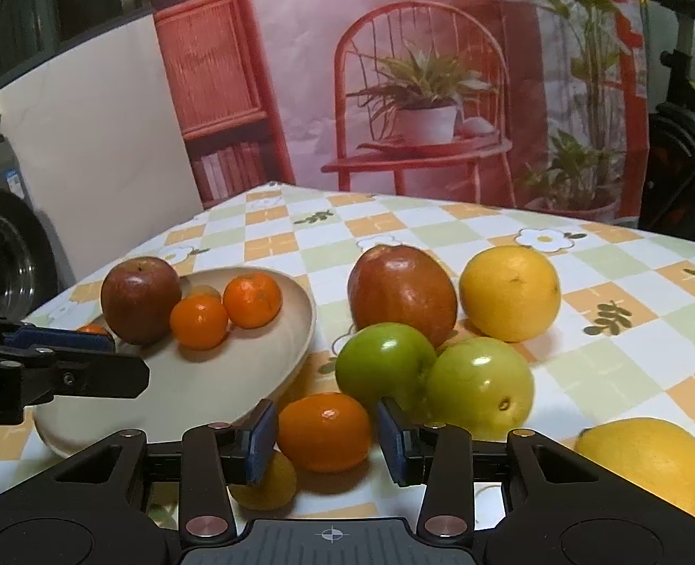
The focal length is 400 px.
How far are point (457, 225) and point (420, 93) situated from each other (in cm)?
55.6

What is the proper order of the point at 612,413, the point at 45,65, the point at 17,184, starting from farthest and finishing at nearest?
the point at 17,184
the point at 45,65
the point at 612,413

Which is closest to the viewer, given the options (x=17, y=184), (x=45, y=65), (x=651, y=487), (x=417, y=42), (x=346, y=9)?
(x=651, y=487)

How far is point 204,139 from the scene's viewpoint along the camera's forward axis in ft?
2.58

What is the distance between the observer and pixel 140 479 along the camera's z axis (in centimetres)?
7.1

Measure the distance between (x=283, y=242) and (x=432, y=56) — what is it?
2.080ft

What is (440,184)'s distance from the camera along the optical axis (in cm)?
92.2

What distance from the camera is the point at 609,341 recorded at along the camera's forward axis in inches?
8.33

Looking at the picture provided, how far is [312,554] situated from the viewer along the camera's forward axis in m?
0.05

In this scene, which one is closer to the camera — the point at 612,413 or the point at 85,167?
the point at 612,413

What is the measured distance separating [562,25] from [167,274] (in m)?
1.05

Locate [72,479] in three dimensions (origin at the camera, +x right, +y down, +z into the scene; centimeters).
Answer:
(-5.6, 3.9, 6.2)

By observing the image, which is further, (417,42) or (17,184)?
(17,184)

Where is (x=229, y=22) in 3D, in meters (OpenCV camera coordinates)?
(-0.231, -0.537, 0.680)

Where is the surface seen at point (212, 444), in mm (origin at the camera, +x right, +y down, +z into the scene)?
(-32, 38, 86)

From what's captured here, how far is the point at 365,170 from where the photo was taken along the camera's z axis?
88.7 cm

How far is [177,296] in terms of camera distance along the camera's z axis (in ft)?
0.90

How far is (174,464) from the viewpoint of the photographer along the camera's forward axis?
0.08m

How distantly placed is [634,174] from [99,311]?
1.31 m

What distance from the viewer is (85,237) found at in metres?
1.13

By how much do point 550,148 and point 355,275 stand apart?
0.92m

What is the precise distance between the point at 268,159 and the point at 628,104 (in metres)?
0.99

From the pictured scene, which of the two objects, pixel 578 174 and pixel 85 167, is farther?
pixel 85 167
